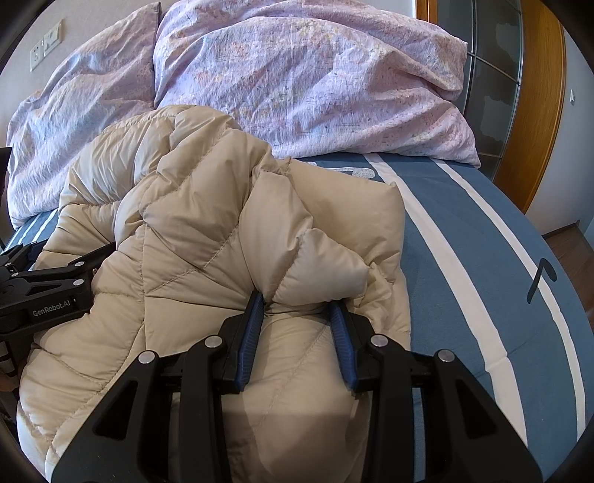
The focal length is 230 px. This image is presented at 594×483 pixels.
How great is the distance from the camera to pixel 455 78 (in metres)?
0.263

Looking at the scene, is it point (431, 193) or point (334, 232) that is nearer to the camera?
point (334, 232)

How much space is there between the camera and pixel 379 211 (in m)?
0.112

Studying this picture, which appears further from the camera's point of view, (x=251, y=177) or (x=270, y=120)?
(x=270, y=120)

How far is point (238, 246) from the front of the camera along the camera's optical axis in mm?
107

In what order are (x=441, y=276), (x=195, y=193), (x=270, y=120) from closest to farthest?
(x=195, y=193)
(x=441, y=276)
(x=270, y=120)

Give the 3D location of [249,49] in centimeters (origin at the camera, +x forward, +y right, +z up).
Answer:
(21.9, -6.3, 25.2)

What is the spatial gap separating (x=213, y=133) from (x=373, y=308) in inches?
4.96

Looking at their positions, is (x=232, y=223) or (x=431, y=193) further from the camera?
(x=431, y=193)

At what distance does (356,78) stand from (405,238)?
0.676 ft

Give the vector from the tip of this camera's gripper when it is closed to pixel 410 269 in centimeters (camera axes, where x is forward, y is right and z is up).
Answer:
(3.9, 9.0, 1.4)

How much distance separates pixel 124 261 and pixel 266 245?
0.079 meters

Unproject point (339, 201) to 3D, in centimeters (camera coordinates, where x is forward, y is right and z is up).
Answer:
(11.3, 2.2, 2.0)

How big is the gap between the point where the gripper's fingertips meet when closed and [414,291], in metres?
0.090

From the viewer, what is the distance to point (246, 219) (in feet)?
0.345

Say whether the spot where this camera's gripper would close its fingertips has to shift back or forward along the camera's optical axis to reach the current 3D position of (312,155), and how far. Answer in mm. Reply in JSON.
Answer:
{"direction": "forward", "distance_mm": 174}

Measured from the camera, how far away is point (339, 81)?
23.7 centimetres

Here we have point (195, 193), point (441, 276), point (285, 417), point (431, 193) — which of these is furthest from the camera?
point (431, 193)

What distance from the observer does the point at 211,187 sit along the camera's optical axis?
0.102 m

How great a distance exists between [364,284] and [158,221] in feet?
0.332

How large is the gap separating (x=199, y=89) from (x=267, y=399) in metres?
0.350

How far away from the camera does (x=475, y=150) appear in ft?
0.984

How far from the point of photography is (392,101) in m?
0.253

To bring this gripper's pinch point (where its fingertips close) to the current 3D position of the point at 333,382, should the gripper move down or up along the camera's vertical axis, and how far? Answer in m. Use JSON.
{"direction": "down", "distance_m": 0.018}

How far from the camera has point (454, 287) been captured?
0.496 feet

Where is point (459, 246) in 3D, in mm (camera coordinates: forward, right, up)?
(183, 159, -5)

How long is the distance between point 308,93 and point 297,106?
0.93 inches
